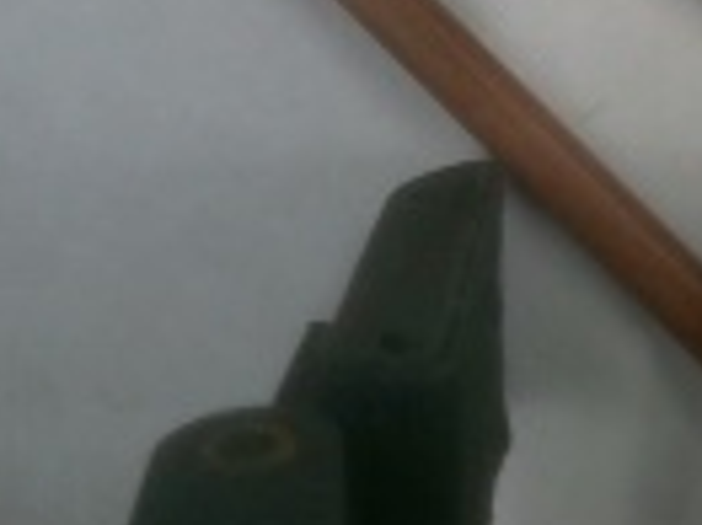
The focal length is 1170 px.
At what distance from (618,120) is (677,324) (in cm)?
2.0

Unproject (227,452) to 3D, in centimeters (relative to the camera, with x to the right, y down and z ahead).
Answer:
(-0.6, 1.0, 6.7)

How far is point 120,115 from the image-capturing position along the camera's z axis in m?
0.112

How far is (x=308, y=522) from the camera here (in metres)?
0.062

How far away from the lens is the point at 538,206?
0.107 meters

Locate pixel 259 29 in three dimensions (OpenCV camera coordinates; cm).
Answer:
(-0.8, -2.1, 10.8)

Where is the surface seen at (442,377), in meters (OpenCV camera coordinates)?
(0.005, 0.007, 0.068)

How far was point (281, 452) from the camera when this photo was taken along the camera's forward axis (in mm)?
67

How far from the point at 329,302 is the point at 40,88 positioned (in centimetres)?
3.3

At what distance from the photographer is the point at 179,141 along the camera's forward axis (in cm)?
11.1

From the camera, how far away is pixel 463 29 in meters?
0.105

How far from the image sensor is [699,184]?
10.4cm

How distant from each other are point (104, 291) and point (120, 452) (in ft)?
0.051

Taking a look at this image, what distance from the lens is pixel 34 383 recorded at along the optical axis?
118 mm

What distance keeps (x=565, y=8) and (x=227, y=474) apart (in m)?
0.057

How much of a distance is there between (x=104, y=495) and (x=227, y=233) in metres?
0.028

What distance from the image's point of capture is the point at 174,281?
114 mm
